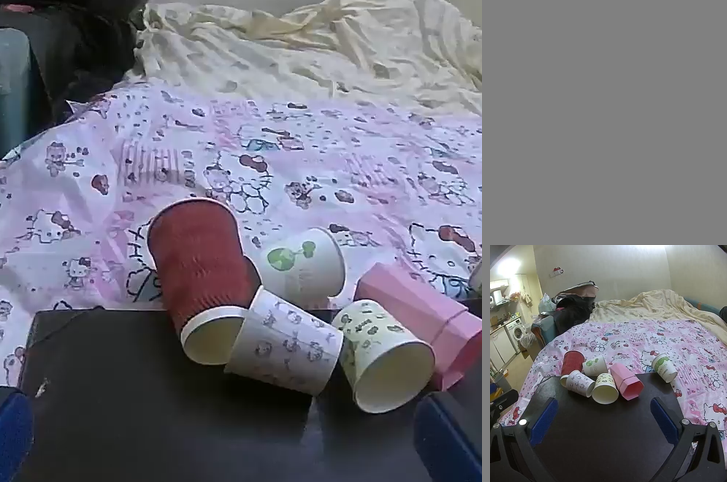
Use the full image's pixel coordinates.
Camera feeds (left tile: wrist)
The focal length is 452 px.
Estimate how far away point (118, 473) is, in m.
0.267
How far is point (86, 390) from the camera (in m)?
0.318
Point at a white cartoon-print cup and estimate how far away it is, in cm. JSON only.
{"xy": [286, 342], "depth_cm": 30.6}
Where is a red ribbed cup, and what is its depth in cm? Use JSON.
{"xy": [197, 273], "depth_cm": 34.5}
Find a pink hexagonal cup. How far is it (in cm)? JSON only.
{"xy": [426, 318], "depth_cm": 33.9}
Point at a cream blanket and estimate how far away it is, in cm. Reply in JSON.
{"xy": [366, 36], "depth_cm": 131.9}
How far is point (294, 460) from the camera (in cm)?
28.7
